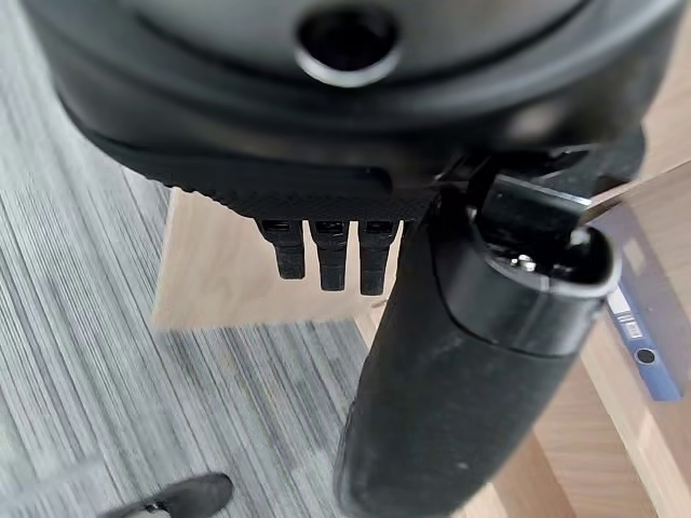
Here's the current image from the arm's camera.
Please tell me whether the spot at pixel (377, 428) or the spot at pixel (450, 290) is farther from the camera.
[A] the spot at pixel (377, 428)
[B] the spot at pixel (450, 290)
[A] the spot at pixel (377, 428)
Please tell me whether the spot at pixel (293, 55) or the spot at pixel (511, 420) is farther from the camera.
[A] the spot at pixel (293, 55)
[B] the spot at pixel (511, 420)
[B] the spot at pixel (511, 420)
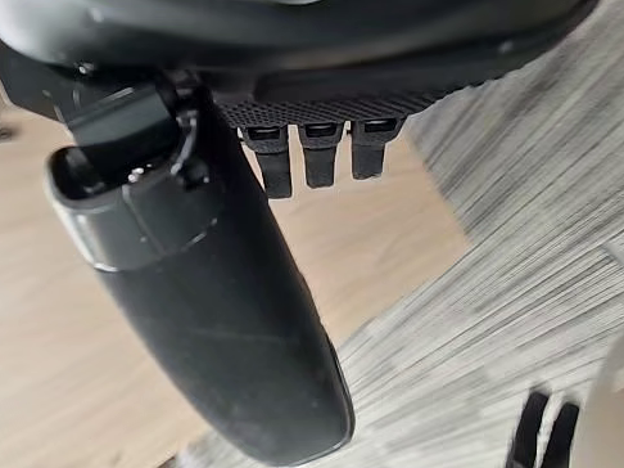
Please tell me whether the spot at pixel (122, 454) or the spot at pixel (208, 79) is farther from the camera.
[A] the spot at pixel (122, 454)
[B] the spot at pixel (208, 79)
[A] the spot at pixel (122, 454)
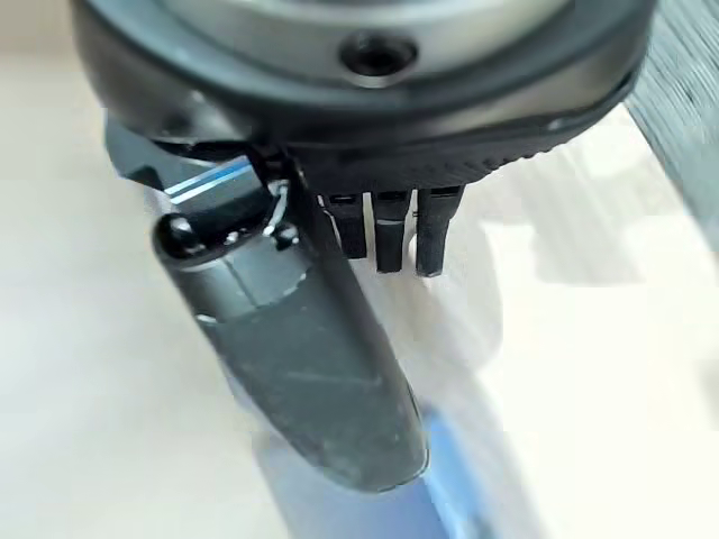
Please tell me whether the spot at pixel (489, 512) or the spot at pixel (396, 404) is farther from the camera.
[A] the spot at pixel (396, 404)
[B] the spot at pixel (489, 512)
[B] the spot at pixel (489, 512)
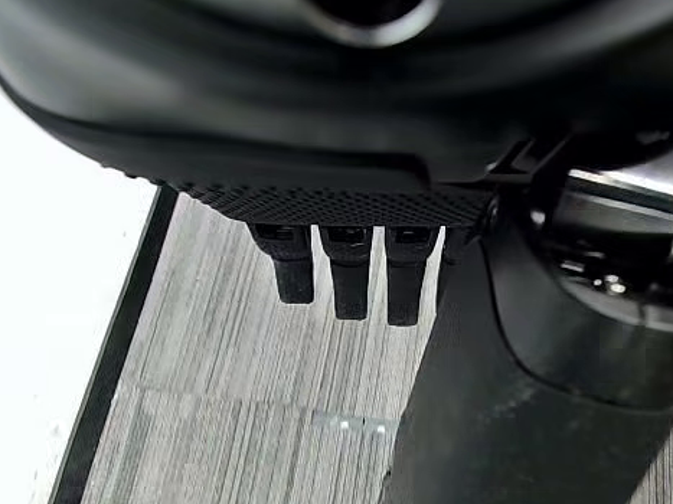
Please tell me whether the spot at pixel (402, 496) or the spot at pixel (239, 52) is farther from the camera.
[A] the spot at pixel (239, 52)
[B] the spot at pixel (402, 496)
[B] the spot at pixel (402, 496)
